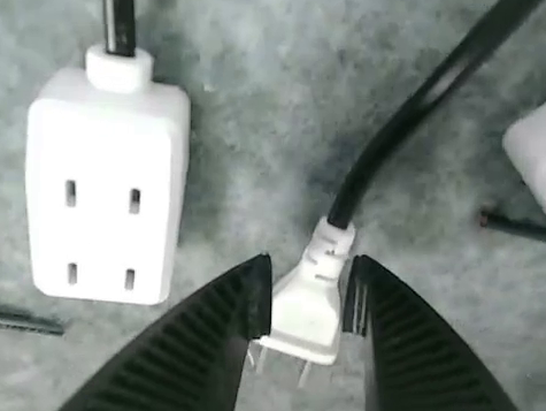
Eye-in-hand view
range to the spot at pixel (229, 337) (cm) ... 10.2
range to the held plug at (308, 312) (cm) ... 12.5
range to the outlet block at (106, 196) (cm) ... 10.4
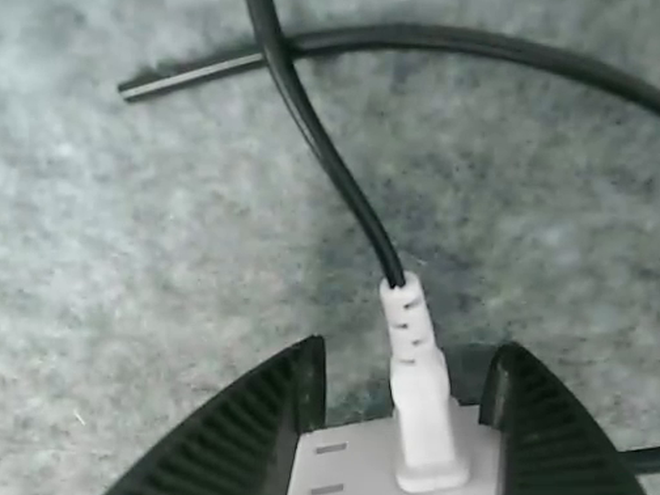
range to the white two-prong plug at (419, 406) (cm) ... 10.2
range to the spot at pixel (377, 316) (cm) ... 12.1
range to the spot at pixel (496, 229) (cm) ... 10.9
